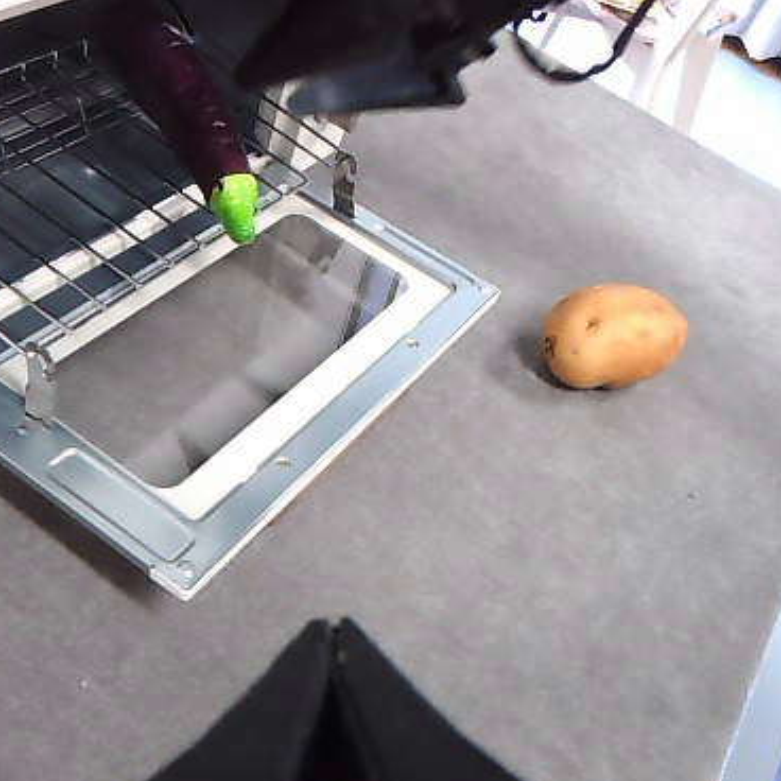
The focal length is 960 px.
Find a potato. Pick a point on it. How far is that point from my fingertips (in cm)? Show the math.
Where the fingertips would meet: pixel (338, 688), depth ≈ 12.3 cm
Potato: pixel (614, 334), depth ≈ 57.0 cm
Ahead = object depth - fingertip depth = 57.0 - 12.3 = 44.7 cm
Right of the fingertips ≈ 16.7 cm
Down from the fingertips ≈ -10.3 cm
Total distance = sqrt(ahead^2 + right^2 + down^2) = sqrt(44.7^2 + 16.7^2 + (-10.3)^2) = 48.8 cm
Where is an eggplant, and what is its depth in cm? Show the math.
Position in the image: (141, 43)
Edge pixels: (109, 1), (256, 199)
Apparent size = sqrt((256 - 109)^2 + (199 - 1)^2) = 247 px
True size ≈ 12.9 cm
Depth = focal length * true size / apparent size = 960 * 12.9 / 247 = 50.1 cm
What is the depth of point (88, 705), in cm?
39.5
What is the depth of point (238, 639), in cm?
43.2
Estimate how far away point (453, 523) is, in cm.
50.8
